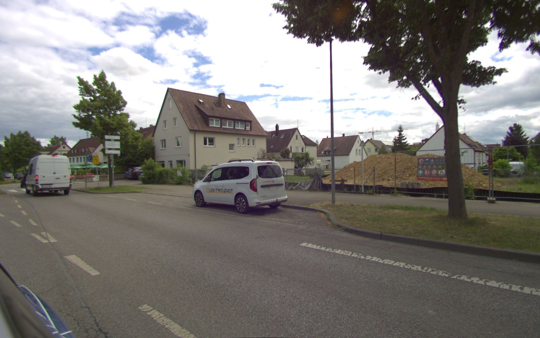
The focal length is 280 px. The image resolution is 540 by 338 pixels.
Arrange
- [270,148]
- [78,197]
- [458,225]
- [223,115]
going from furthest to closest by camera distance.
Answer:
[270,148], [223,115], [78,197], [458,225]

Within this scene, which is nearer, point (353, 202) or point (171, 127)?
point (353, 202)

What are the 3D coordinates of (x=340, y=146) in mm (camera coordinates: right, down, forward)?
(18514, -5232, 69831)

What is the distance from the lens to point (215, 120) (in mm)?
39414

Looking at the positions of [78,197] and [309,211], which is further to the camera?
[78,197]

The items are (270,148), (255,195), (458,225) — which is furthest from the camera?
(270,148)

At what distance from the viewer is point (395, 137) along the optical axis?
233 feet

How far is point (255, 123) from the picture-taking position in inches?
1845

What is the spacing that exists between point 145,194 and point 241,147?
2426 centimetres

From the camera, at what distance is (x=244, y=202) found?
9.50 meters

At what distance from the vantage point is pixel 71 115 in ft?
70.0

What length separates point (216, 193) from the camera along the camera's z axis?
421 inches

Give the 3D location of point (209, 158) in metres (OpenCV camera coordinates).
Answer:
(-7.70, -1.26, 38.39)

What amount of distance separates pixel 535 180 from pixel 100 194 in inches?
1290

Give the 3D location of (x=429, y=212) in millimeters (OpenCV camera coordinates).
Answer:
(4640, 1224, 7955)

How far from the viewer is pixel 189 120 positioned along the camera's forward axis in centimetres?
3728

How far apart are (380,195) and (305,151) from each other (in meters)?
44.3

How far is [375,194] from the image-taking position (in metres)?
13.2

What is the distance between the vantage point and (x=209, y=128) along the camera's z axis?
1511 inches

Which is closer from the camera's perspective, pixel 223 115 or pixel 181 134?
pixel 181 134

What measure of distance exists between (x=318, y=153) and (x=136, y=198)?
2379 inches

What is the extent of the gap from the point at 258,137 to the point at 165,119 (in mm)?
14241

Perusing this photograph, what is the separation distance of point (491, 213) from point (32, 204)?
739 inches
